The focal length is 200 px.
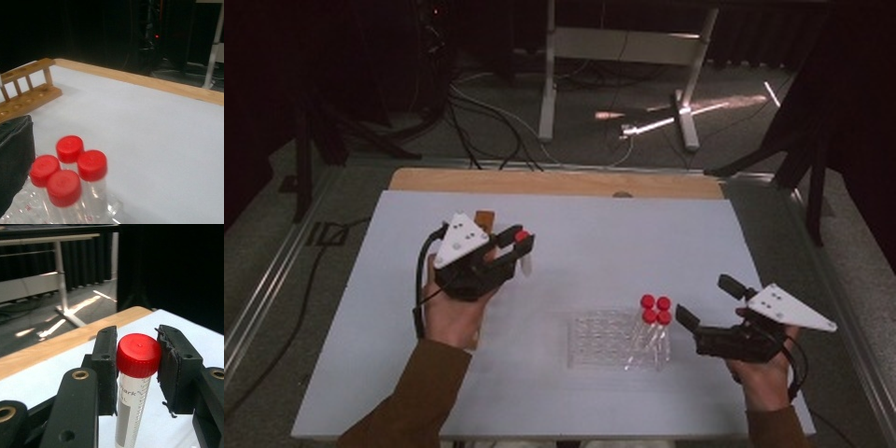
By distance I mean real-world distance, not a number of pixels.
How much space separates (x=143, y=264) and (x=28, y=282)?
0.92m

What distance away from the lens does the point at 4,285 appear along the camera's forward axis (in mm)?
1545

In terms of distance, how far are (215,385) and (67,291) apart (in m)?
2.45

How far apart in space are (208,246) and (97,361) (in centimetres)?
116.7

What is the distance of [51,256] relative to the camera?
80.96 inches

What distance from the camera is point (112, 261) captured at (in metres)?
2.65

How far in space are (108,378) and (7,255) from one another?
6.537ft

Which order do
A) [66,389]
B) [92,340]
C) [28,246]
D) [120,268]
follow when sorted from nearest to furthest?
[66,389] < [92,340] < [120,268] < [28,246]

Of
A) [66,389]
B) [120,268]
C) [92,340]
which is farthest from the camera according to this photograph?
[120,268]

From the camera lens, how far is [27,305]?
6.845 feet

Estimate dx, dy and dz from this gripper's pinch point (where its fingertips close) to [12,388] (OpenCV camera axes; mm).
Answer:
(-192, 88, 257)

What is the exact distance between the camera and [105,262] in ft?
8.30

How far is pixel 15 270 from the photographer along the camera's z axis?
6.181ft

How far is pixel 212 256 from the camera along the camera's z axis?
1.02 metres

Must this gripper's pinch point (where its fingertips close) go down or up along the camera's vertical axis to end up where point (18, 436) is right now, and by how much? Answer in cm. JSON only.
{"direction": "down", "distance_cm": 1.8}

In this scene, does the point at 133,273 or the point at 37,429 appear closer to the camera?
the point at 37,429

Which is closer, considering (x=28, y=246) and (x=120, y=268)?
(x=120, y=268)

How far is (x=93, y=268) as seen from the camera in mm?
2460

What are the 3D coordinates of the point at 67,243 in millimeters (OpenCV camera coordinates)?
(-458, -955, 2113)

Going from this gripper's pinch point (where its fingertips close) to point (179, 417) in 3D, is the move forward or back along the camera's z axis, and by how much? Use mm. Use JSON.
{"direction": "forward", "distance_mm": 210}

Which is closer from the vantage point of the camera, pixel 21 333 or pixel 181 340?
pixel 181 340

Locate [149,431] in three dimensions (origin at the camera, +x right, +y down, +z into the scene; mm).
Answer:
(56, 144, 303)

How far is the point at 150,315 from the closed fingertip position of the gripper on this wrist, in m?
0.52

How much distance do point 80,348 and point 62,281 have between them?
1.42m

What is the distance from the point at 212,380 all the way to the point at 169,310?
55.77 inches

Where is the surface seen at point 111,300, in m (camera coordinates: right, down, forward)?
(-0.003, -0.392, 2.218)

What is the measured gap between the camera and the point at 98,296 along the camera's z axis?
7.574 ft
